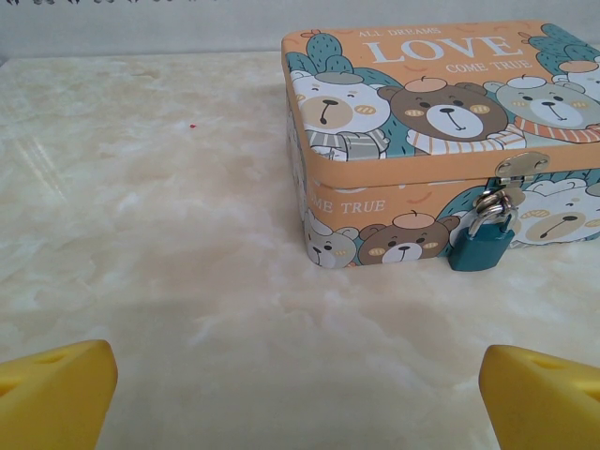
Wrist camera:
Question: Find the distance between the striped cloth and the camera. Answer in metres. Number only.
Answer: No striped cloth visible

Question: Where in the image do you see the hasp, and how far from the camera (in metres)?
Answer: column 521, row 167, 0.149 meters

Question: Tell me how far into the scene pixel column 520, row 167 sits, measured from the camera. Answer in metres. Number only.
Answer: 0.149

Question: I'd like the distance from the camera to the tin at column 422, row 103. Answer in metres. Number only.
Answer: 0.165

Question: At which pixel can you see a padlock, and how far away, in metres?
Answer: column 481, row 251, 0.181 meters

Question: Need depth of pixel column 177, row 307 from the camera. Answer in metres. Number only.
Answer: 0.179

